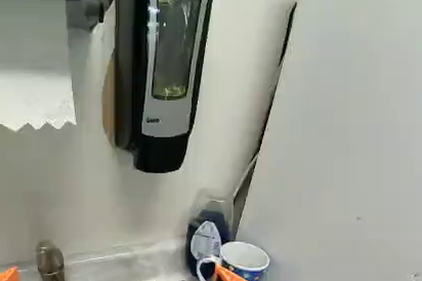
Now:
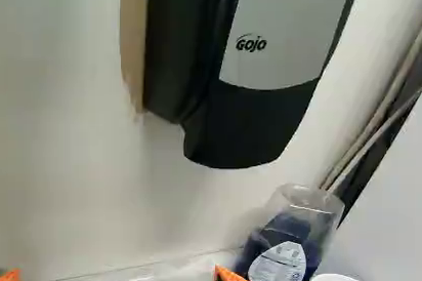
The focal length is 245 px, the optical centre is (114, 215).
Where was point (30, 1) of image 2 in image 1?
hidden
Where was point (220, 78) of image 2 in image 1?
[142, 133]
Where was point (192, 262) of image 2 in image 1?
[156, 243]
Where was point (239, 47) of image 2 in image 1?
[147, 121]
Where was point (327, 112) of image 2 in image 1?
[222, 146]
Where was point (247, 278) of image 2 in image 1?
[191, 251]
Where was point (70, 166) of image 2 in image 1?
[76, 176]
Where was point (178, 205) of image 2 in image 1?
[142, 202]
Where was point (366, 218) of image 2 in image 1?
[252, 206]
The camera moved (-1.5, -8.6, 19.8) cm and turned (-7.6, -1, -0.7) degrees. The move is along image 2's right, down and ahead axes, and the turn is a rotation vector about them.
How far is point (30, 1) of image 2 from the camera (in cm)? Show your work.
Same point in image 1: hidden, so can't triangulate
Estimated depth: about 18.1 cm
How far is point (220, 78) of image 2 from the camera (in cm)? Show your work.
Same point in image 1: (142, 133)
Lens distortion: small
Without the rotation = (142, 133) rotated by (7.6, 1, 0.7) degrees = (149, 95)
Parallax in x = 149 - 220 = -71 px
Pixels from centre = 149 - 114 = 35 px
Depth = (focal length * move right - pixels from centre * move ahead) / parallax = (245 * (-1.5) - 35 * 19.8) / (-71) = (-367.5 - 693) / (-71) = -1060.5 / (-71) = 14.9 cm
